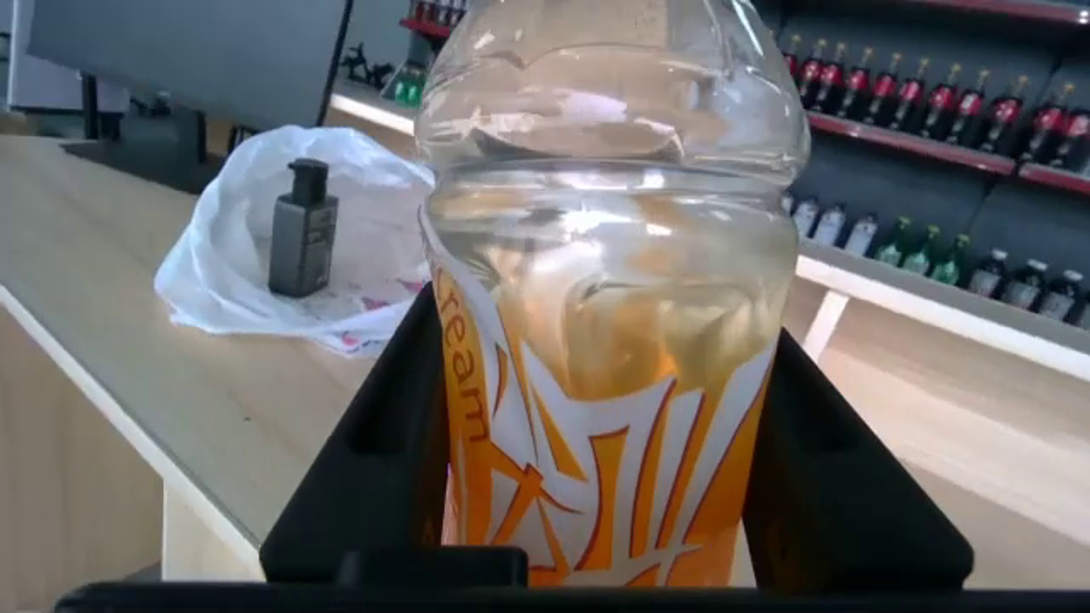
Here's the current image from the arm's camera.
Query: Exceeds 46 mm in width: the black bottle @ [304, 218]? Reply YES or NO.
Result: YES
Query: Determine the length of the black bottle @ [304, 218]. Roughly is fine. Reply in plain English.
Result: In the real world, the longest dimension of the black bottle @ [304, 218] is about 148 mm.
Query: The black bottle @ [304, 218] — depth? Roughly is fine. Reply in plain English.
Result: The camera is separated from the black bottle @ [304, 218] by 575 mm.
